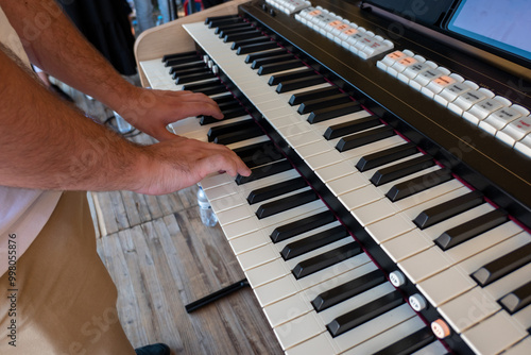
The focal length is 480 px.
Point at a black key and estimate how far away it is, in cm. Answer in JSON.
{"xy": [364, 314], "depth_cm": 51.9}
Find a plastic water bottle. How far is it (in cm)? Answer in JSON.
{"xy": [206, 209], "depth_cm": 116.5}
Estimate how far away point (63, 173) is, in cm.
49.8
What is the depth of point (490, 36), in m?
0.62
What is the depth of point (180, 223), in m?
1.20
